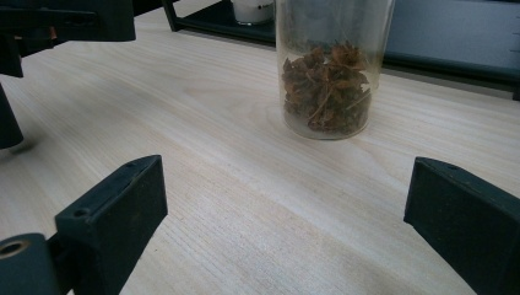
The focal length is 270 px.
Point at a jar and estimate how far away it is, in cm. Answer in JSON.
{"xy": [331, 31], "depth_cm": 13.9}
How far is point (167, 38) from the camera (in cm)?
35.4
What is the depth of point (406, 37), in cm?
26.2
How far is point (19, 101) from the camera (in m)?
0.269
